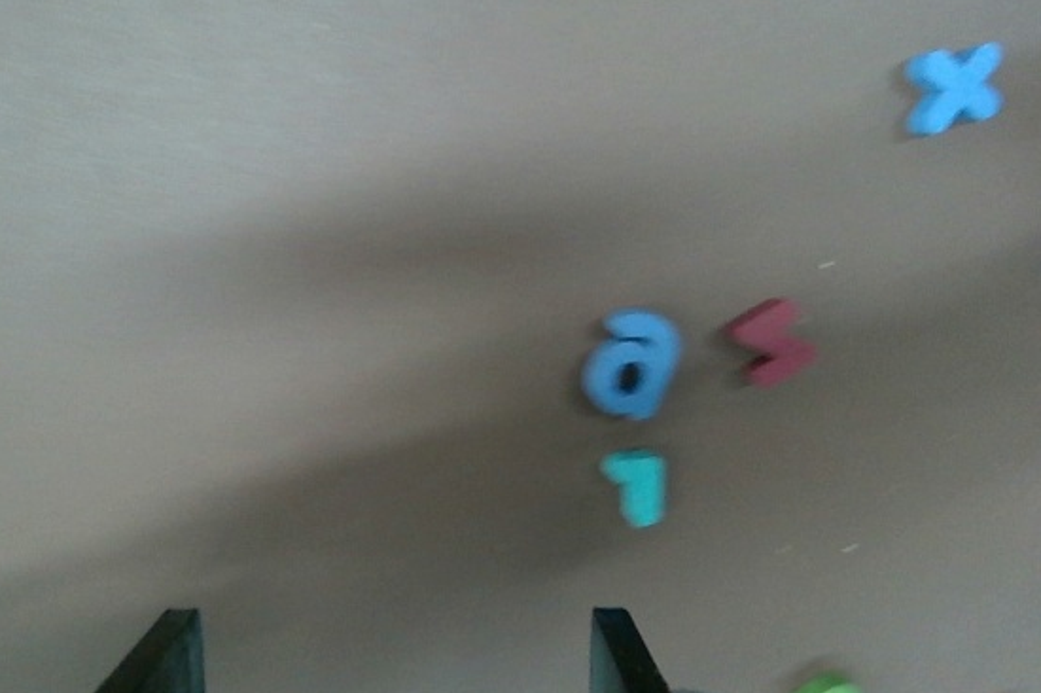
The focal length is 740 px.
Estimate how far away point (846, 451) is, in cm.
26.0
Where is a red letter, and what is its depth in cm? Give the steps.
Location: (773, 339)
Endpoints: (752, 307), (790, 375)
Size in the image = √((790 - 752)² + (375 - 307)²) = 78 px
True size ≈ 2.7 cm
Depth = focal length · true size / size in the image = 740 · 2.7 / 78 = 25.6 cm
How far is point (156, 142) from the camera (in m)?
0.203
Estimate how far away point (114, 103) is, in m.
0.199
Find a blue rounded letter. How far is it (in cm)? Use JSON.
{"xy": [635, 364], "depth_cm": 23.5}
